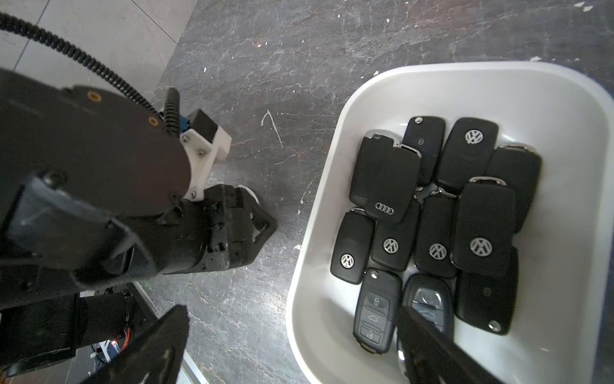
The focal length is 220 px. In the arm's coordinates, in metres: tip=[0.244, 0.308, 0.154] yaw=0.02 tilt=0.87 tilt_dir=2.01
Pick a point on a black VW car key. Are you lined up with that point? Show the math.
Black VW car key: at (352, 244)
Going straight down, the gripper lands at: (356, 288)
Error right in the picture ~ 0.002 m
Error up in the picture ~ 0.038 m
Picture right, in the arm's axes = (cos(yaw), sin(yaw)) = (cos(0.02), sin(0.02)) = (1.000, 0.020)
Picture up, in the arm's axes = (-sin(yaw), cos(yaw)) = (-0.020, 1.000)
Move = error right * picture right + error up * picture up = 0.002 * (1.000, 0.020) + 0.038 * (-0.020, 1.000) = (0.001, 0.038) m
New position = tip + move = (0.244, 0.308) + (0.001, 0.038) = (0.245, 0.346) m
Length of the move = sqrt(0.001**2 + 0.038**2) = 0.038 m
Lined up (within 0.02 m)? 0.038 >= 0.02, so no
